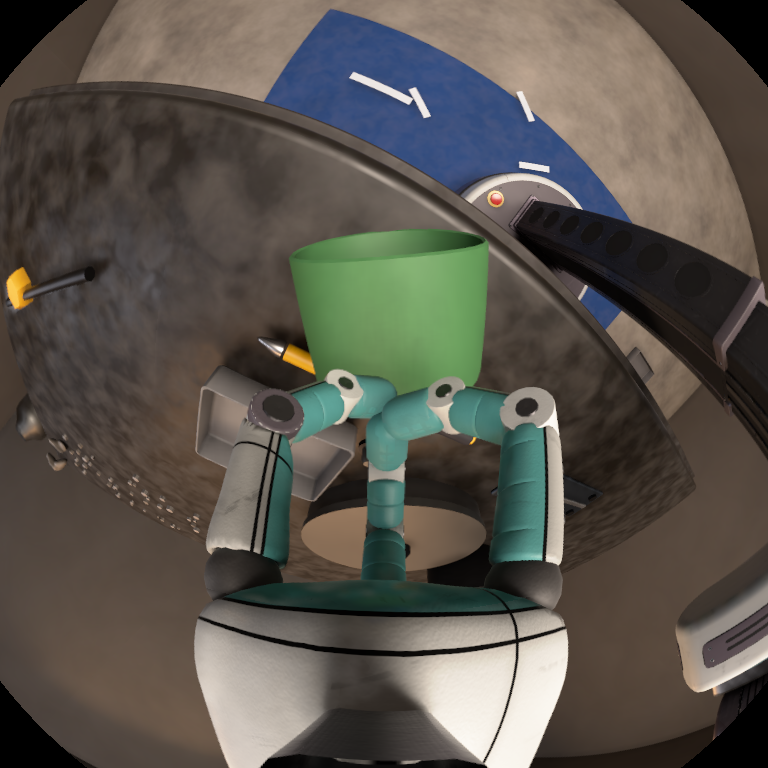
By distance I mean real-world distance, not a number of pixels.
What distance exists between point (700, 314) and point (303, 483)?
0.540 m

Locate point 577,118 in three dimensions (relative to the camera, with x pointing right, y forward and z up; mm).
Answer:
(710, 579, 974)

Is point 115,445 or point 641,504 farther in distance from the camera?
point 641,504

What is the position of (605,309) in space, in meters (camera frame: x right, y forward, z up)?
(1.006, 1.034, 0.338)

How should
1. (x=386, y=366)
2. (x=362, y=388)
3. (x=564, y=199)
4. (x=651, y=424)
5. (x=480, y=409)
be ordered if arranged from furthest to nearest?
(x=564, y=199)
(x=651, y=424)
(x=386, y=366)
(x=362, y=388)
(x=480, y=409)

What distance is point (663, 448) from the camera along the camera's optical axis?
1.203 feet

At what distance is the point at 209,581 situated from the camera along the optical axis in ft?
0.124

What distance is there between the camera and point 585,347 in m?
0.252

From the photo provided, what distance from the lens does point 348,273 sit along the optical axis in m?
0.115

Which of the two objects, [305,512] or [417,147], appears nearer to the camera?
[305,512]

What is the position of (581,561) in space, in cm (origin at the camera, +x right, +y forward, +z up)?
(73.9, 77.7, -66.5)

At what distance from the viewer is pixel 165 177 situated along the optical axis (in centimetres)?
15.6

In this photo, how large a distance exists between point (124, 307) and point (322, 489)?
324 millimetres

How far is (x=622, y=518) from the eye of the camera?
551 millimetres

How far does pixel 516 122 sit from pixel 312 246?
1.038 m

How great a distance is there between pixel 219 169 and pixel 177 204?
0.052 metres

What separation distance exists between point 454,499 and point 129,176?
53.7 cm

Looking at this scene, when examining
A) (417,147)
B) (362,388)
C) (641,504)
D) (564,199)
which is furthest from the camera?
(417,147)

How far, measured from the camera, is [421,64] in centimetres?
52.8

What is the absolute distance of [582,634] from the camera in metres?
1.260

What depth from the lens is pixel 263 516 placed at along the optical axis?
0.049 m

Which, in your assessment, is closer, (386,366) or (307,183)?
(386,366)

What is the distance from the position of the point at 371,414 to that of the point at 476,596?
7.5 centimetres
